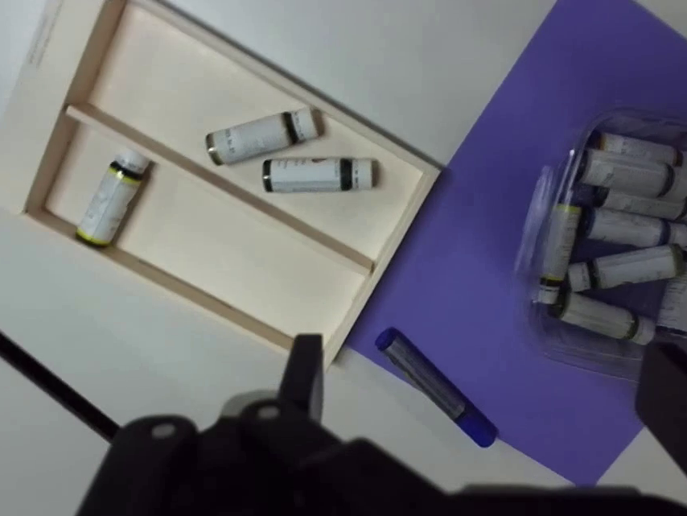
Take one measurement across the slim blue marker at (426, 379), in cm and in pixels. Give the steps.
Real span ≈ 13.2 cm
Edges: (380, 333), (491, 444)
Span in the image = √((491 − 380)² + (444 − 333)²) = 157 px
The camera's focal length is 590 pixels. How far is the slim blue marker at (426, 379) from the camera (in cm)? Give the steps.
Distance = focal length × real span ÷ span in the image = 590 × 13.2 ÷ 157 = 49.6 cm
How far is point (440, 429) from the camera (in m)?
0.50
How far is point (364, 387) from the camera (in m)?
0.49
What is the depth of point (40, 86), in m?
0.41
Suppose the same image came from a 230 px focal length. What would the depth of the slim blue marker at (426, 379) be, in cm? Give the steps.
Distance = focal length × real span ÷ span in the image = 230 × 13.2 ÷ 157 = 19.3 cm
